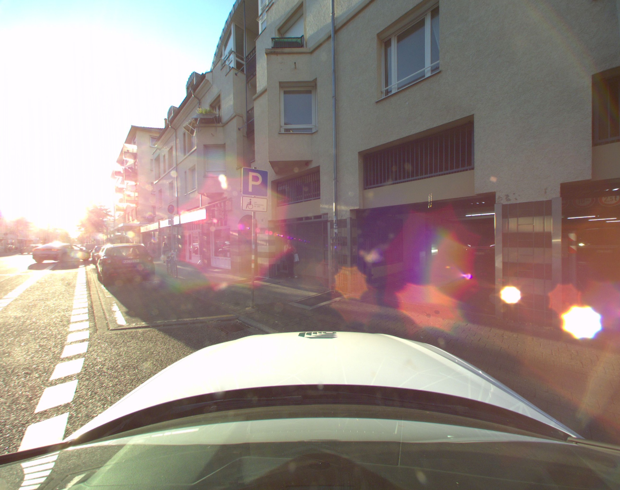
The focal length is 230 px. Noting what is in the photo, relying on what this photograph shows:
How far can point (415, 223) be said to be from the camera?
32.5 ft

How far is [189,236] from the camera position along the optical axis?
17.6 m

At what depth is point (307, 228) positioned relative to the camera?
32.1ft

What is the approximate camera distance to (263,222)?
9.58m

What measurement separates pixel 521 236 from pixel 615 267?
30.6ft

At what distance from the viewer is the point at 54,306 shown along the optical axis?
597cm

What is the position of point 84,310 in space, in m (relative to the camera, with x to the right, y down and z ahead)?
(-5.47, 1.57, 5.53)

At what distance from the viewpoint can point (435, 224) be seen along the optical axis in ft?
40.7

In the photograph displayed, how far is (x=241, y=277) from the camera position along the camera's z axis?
32.2 feet

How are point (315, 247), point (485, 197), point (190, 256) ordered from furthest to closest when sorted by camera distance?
point (190, 256)
point (315, 247)
point (485, 197)

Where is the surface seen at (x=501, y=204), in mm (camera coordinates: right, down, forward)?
(3326, -690, 4122)

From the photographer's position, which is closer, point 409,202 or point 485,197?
point 485,197

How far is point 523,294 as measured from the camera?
13.0ft

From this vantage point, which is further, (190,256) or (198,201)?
(190,256)

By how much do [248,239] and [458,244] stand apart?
1164cm

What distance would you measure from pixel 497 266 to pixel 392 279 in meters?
3.78

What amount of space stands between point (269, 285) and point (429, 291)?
4885 mm

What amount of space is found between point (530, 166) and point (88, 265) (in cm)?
2542

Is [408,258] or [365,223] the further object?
[408,258]

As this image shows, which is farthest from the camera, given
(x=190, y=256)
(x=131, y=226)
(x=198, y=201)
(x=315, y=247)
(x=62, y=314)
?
(x=131, y=226)

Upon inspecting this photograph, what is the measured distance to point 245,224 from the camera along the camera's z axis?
11.6 meters

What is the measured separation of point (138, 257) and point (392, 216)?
10.1m

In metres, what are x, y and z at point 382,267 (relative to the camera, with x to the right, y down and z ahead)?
(2.47, 0.84, 8.38)
